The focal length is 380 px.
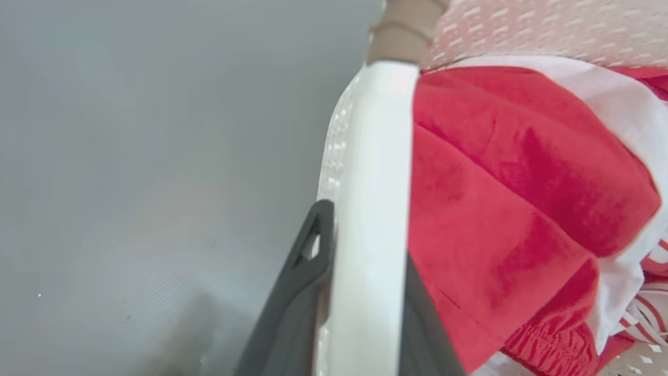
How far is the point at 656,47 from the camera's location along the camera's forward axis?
165 mm

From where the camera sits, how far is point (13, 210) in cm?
19.8

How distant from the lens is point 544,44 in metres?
0.162

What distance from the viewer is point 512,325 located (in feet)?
0.445

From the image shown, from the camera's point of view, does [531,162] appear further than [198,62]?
No

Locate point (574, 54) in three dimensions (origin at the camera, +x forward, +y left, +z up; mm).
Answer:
(173, -111, 62)

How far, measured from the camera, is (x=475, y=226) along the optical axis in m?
0.141

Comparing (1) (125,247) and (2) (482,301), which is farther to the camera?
(1) (125,247)

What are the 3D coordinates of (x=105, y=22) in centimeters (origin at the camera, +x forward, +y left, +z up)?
(19.3, 11.8, 8.6)

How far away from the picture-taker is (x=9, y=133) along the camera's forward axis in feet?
0.638

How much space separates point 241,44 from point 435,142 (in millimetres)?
129

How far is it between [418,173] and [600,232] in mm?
91

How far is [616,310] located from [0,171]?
1.099 ft

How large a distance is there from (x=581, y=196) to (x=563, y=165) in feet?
0.059

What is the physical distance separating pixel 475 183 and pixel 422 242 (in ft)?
0.097

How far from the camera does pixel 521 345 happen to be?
158 mm

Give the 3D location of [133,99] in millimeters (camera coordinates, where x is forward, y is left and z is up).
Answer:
(197, 105, 47)

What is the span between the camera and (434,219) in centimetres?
13.8

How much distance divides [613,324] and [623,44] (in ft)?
0.471

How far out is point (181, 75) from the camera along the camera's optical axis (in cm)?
20.1
